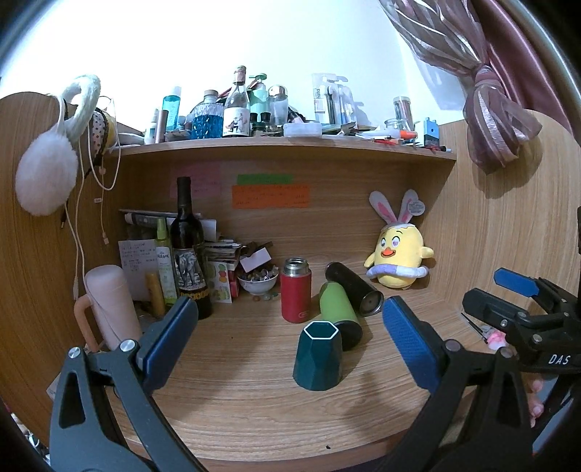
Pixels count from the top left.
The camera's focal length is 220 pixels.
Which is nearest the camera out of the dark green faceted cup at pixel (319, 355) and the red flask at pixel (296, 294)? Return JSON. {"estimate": "dark green faceted cup"}
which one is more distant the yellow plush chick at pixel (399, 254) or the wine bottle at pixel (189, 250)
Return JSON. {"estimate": "yellow plush chick"}
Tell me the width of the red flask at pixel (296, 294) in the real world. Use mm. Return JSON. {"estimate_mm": 60}
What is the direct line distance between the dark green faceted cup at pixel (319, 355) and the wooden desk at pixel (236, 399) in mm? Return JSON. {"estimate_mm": 133}
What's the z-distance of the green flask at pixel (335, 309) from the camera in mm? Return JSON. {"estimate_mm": 378}
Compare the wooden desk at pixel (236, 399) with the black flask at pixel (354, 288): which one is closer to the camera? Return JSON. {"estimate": "wooden desk"}
